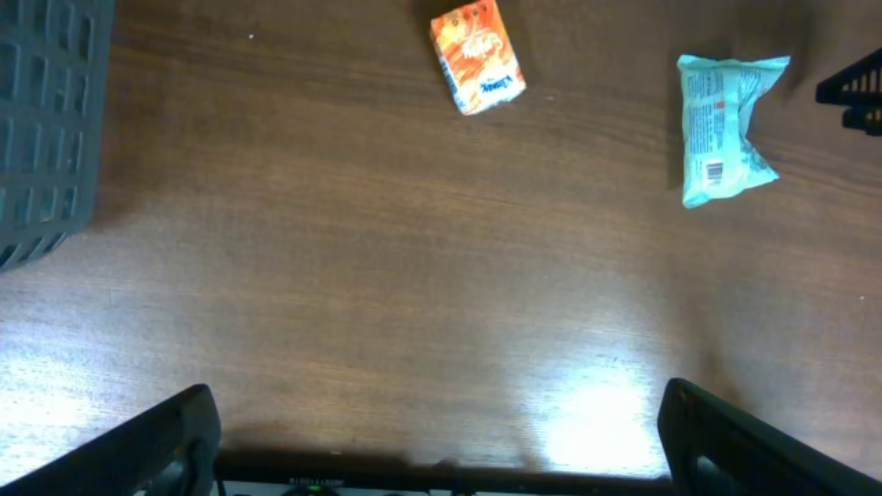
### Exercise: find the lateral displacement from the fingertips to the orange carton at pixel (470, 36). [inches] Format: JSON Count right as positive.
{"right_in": 0.9}

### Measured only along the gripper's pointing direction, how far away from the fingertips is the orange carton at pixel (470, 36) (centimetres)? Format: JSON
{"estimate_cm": 30.5}

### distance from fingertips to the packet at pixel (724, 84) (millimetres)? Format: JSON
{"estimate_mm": 399}

